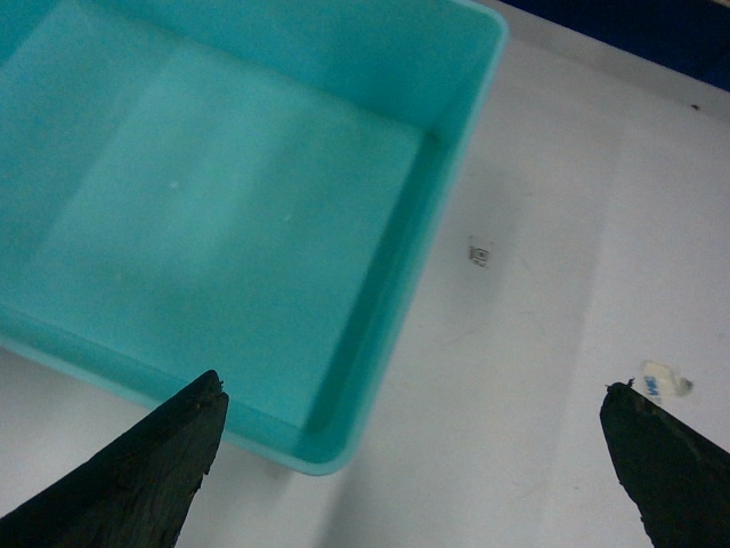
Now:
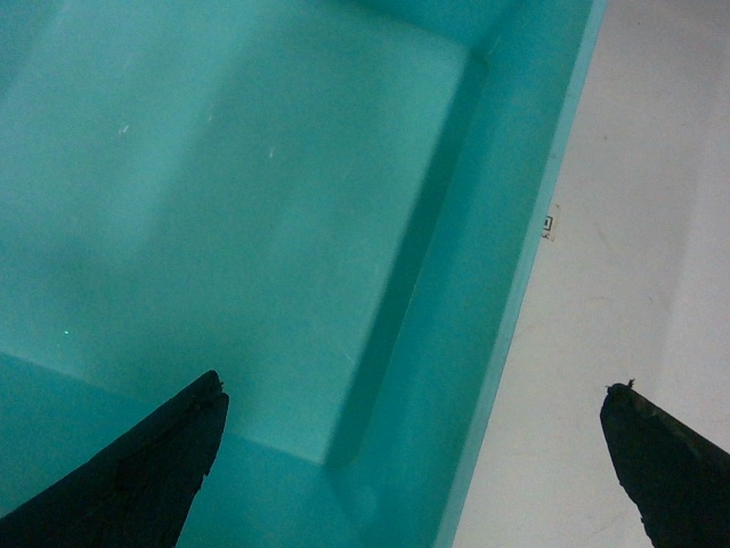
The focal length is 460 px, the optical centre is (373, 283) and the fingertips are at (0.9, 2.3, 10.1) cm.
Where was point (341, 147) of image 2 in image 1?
[335, 202]
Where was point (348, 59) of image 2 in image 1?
[346, 143]
